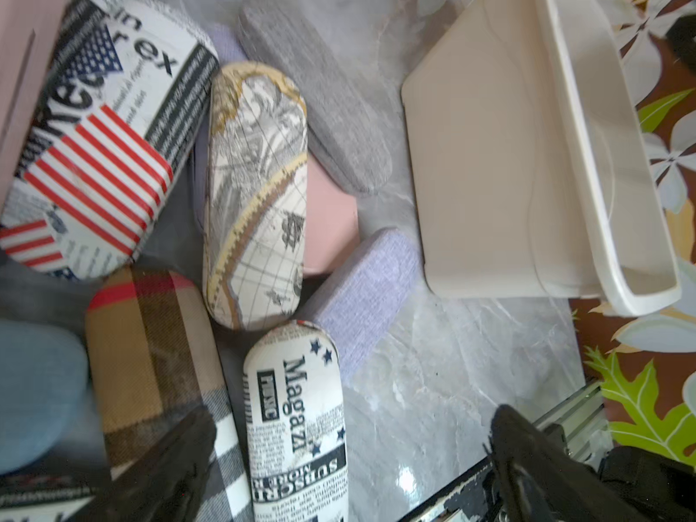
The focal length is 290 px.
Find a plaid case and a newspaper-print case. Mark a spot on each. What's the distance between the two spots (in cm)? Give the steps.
Plaid case: at (153, 353), depth ≈ 15.6 cm
Newspaper-print case: at (295, 420), depth ≈ 16.8 cm
Difference across the image ≈ 8.4 cm
Depth difference = 16.8 - 15.6 = 1.2 cm
Distance = sqrt(difference across the image^2 + depth difference^2) = sqrt(8.4^2 + 1.2^2) = 8.5 cm
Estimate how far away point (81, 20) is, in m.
0.161
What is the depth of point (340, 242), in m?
0.248
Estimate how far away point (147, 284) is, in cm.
16.4
